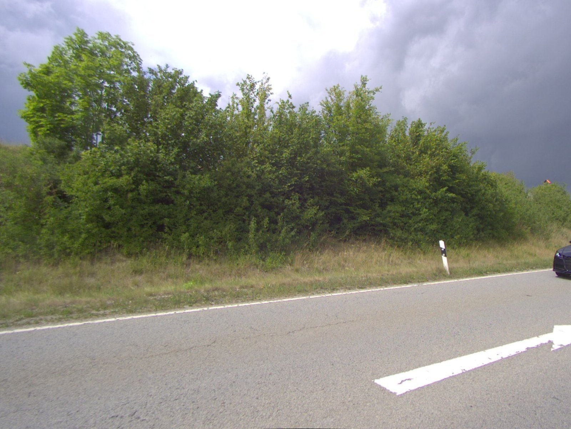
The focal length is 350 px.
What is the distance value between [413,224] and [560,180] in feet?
79.0

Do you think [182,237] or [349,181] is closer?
[182,237]

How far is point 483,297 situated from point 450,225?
10.4 meters

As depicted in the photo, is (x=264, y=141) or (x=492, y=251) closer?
(x=264, y=141)

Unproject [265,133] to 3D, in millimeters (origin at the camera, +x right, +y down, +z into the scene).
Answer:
(-712, -2795, 12780)

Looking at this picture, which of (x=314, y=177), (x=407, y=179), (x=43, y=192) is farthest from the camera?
(x=407, y=179)

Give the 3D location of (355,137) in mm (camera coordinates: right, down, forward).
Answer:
(2717, -2876, 13483)

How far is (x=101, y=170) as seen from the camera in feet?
31.8

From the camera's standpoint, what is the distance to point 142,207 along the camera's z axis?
9849 mm

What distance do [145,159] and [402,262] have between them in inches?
364

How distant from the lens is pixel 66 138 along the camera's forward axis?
36.0 feet

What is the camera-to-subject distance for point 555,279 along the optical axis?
9135 millimetres

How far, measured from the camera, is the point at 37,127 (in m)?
10.9

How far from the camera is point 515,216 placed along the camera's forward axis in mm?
20390

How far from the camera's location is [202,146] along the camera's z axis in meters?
10.8

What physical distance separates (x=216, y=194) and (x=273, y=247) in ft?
7.93

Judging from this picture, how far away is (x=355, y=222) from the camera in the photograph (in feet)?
45.0

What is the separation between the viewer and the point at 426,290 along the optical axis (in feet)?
24.4

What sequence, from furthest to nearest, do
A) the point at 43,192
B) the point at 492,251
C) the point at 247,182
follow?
the point at 492,251
the point at 247,182
the point at 43,192

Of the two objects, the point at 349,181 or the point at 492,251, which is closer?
the point at 349,181

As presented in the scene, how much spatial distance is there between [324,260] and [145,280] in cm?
556

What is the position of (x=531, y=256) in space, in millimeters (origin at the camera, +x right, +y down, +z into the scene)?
(10802, 1772, 14794)

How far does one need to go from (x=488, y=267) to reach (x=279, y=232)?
22.6 feet
